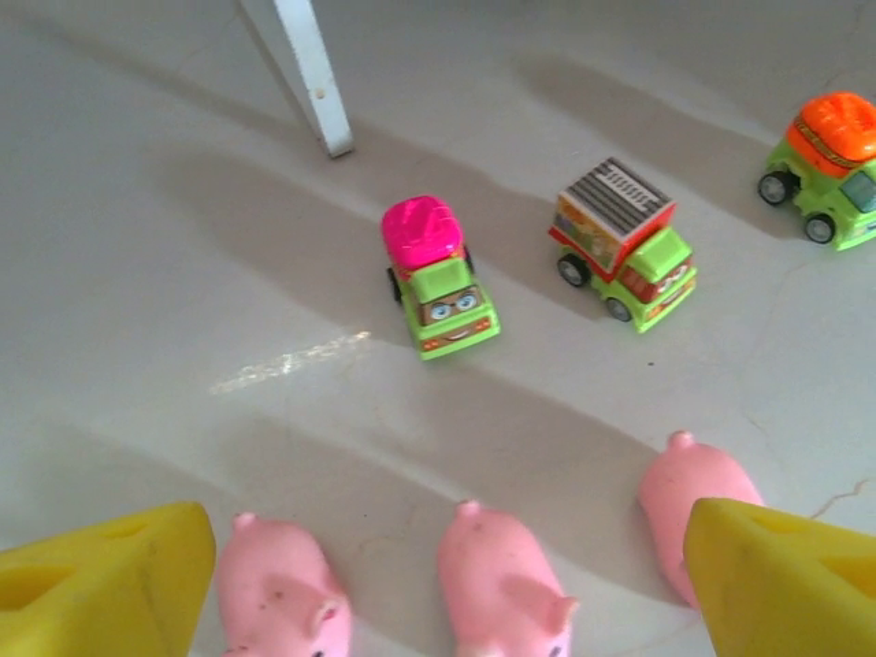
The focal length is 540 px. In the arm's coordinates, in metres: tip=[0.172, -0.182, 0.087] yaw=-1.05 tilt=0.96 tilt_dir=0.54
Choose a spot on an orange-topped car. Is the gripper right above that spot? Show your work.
Orange-topped car: pixel (828, 167)
Going straight down, the gripper lands at: (454, 560)
Error right in the picture ~ 0.134 m
Error up in the picture ~ 0.126 m
Picture right, in the arm's axes = (cos(yaw), sin(yaw)) = (cos(-1.05), sin(-1.05)) = (0.498, -0.867)
Picture up, in the arm's axes = (-sin(yaw), cos(yaw)) = (0.867, 0.498)
Move = error right * picture right + error up * picture up = 0.134 * (0.498, -0.867) + 0.126 * (0.867, 0.498) = (0.176, -0.053) m
Target = tip + move = (0.172, -0.182) + (0.176, -0.053) = (0.348, -0.235) m
Distance to move = sqrt(0.176**2 + (-0.053)**2) = 0.184 m
Lined up (within 0.02 m)? 0.184 >= 0.02, so no
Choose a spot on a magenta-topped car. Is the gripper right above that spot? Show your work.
Magenta-topped car: pixel (438, 274)
Going straight down, the gripper lands at: (454, 560)
Error right in the picture ~ -0.004 m
Error up in the picture ~ 0.085 m
Picture right, in the arm's axes = (cos(yaw), sin(yaw)) = (cos(-1.05), sin(-1.05)) = (0.498, -0.867)
Picture up, in the arm's axes = (-sin(yaw), cos(yaw)) = (0.867, 0.498)
Move = error right * picture right + error up * picture up = -0.004 * (0.498, -0.867) + 0.085 * (0.867, 0.498) = (0.072, 0.046) m
Target = tip + move = (0.172, -0.182) + (0.072, 0.046) = (0.244, -0.136) m
Distance to move = sqrt(0.072**2 + 0.046**2) = 0.085 m
Lined up (within 0.02 m)? 0.085 >= 0.02, so no
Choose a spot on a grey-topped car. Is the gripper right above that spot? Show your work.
Grey-topped car: pixel (623, 244)
Going straight down, the gripper lands at: (454, 560)
Error right in the picture ~ 0.055 m
Error up in the picture ~ 0.090 m
Picture right, in the arm's axes = (cos(yaw), sin(yaw)) = (cos(-1.05), sin(-1.05)) = (0.498, -0.867)
Picture up, in the arm's axes = (-sin(yaw), cos(yaw)) = (0.867, 0.498)
Move = error right * picture right + error up * picture up = 0.055 * (0.498, -0.867) + 0.090 * (0.867, 0.498) = (0.105, -0.003) m
Target = tip + move = (0.172, -0.182) + (0.105, -0.003) = (0.277, -0.185) m
Distance to move = sqrt(0.105**2 + (-0.003)**2) = 0.105 m
Lined up (within 0.02 m)? 0.105 >= 0.02, so no
